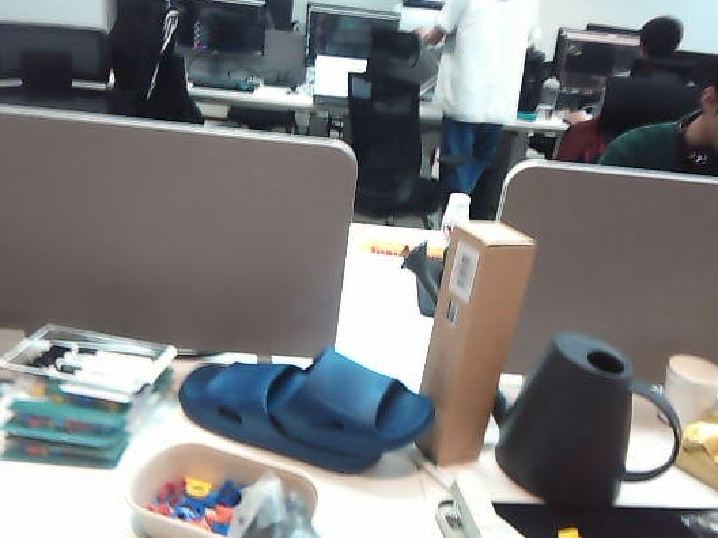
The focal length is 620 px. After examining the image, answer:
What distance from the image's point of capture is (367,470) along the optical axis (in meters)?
0.730

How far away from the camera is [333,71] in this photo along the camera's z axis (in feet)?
11.738

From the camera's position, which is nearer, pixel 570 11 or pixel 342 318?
pixel 342 318

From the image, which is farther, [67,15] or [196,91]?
[196,91]

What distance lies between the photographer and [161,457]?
25.38 inches

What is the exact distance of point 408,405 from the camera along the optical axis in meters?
0.729

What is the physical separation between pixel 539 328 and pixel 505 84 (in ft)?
8.393

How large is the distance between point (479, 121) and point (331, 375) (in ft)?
8.995

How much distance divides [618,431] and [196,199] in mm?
574

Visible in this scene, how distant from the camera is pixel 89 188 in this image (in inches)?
30.62

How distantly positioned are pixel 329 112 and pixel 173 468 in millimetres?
3022

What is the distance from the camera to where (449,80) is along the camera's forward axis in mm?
3247

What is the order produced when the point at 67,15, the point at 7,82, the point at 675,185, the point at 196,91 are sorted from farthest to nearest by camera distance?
the point at 196,91
the point at 67,15
the point at 7,82
the point at 675,185

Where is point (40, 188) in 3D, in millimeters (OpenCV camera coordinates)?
(-403, -102, 774)

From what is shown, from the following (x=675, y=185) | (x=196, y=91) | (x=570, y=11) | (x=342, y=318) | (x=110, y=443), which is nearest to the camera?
(x=110, y=443)

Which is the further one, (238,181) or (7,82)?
(7,82)

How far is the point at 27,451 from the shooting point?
685 mm

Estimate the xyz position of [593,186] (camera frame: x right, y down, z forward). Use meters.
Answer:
(0.306, -0.107, 0.821)

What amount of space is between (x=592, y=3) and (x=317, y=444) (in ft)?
15.103

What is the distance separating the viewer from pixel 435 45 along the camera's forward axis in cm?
337.4

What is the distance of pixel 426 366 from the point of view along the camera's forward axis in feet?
2.479

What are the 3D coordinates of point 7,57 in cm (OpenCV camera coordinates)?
(-90.9, -54.7, 158.5)

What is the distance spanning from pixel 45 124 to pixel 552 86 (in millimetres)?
3583
